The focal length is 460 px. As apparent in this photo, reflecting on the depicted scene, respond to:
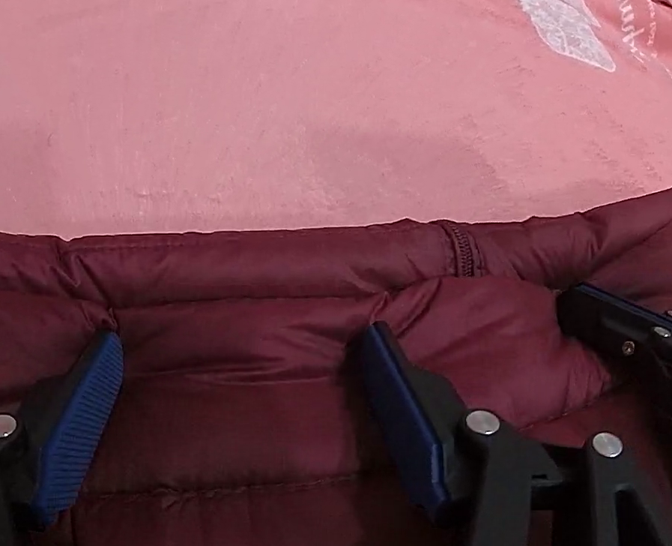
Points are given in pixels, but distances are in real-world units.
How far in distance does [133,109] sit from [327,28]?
0.440 ft

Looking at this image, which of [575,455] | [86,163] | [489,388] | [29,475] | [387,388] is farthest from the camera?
[86,163]

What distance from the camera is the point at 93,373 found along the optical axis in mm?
88

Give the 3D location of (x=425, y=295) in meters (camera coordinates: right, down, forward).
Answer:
(0.028, 0.007, 0.141)

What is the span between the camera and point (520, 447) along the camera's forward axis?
0.075 metres

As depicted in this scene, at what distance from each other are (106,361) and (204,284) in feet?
0.123

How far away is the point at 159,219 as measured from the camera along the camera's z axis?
16.5 centimetres

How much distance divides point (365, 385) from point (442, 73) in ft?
0.706

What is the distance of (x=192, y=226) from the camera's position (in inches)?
6.59

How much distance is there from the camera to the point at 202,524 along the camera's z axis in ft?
0.318

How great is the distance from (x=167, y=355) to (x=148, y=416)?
18mm

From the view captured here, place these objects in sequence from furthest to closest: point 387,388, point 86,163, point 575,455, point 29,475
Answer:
point 86,163, point 387,388, point 575,455, point 29,475

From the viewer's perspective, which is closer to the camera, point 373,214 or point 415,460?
point 415,460

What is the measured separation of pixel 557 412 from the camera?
5.55 inches

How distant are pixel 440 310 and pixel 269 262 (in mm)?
54

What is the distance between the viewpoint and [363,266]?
0.139 m

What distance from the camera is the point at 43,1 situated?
0.203 metres

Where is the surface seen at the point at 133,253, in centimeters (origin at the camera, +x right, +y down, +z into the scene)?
(-5.8, -0.5, 12.4)

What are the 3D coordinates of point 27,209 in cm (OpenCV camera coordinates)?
(-11.9, -2.2, 14.9)

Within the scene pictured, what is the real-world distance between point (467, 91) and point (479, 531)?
0.842 ft

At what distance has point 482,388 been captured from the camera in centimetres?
13.0

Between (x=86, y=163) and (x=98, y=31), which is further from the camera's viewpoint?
(x=98, y=31)

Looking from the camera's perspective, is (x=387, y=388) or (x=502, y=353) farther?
(x=502, y=353)
